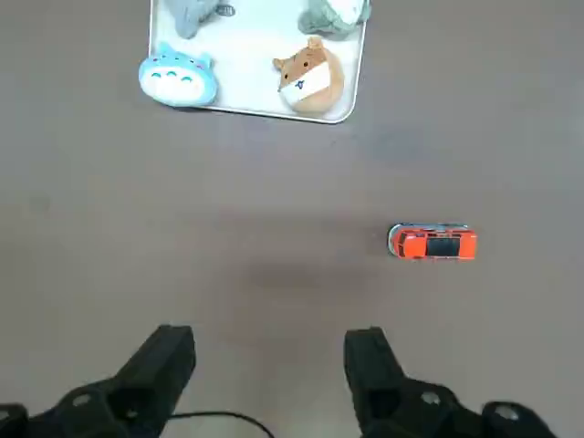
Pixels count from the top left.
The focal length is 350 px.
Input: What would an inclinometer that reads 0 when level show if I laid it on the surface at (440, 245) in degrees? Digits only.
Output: 1
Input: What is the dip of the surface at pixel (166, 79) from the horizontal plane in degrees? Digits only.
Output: 15
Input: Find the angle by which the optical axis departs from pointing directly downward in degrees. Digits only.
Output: 10
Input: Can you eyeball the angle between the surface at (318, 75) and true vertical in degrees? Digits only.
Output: 84
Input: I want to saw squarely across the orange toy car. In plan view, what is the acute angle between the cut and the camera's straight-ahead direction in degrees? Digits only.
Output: 0
